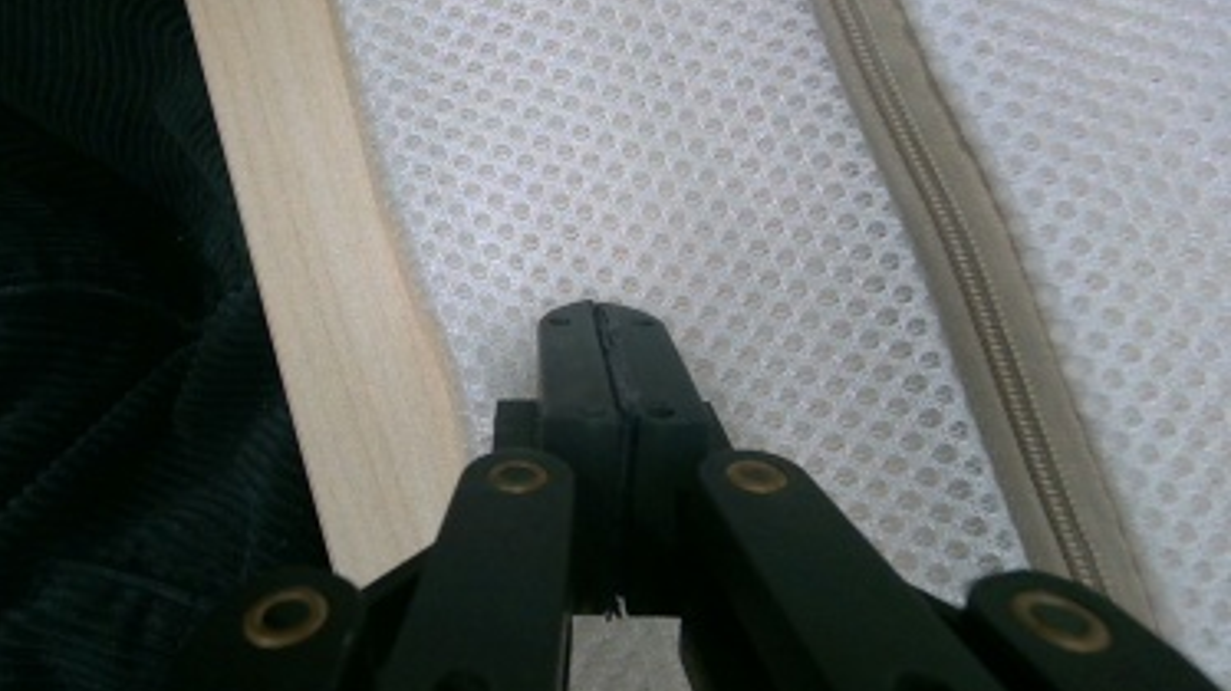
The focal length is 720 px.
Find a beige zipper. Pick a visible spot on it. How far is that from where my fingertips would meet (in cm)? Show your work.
Where the fingertips would meet: pixel (588, 360), depth ≈ 11.2 cm
Beige zipper: pixel (956, 255), depth ≈ 10.6 cm
Forward = object depth - fingertip depth = 10.6 - 11.2 = -0.6 cm
Right of the fingertips ≈ 5.4 cm
Down from the fingertips ≈ -1.6 cm
Straight-line distance = √(forward² + right² + down²) = √((-0.6)² + 5.4² + (-1.6)²) = 5.7 cm
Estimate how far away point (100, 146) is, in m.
0.165
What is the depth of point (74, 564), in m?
0.142
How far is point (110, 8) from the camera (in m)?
0.151
